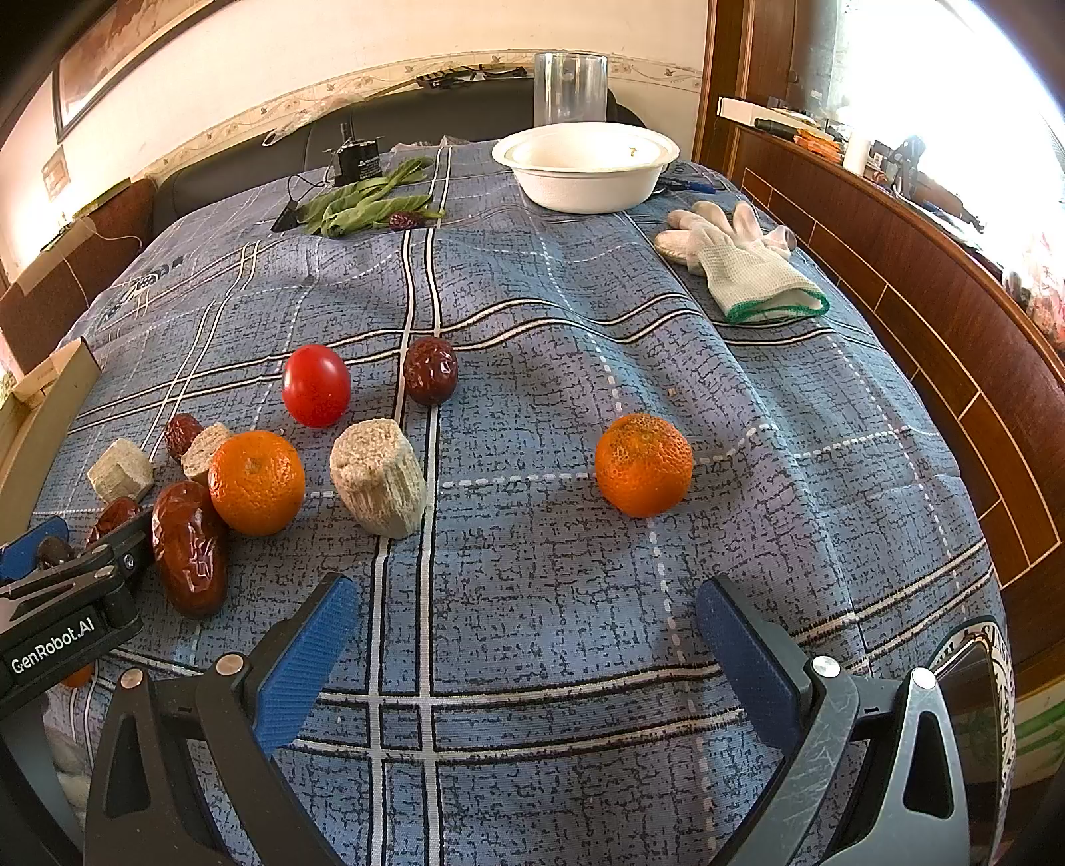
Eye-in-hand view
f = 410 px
**Question:** To move the tomato seen at (316,385) onto the spot of the orange seen at (643,463) by the shortest path, which way does it go in the image, right or left?
**Answer:** right

**Question:** Would a gripper moving from the orange seen at (643,463) to the tomato seen at (316,385) need to go leftward in the frame?
**Answer:** yes

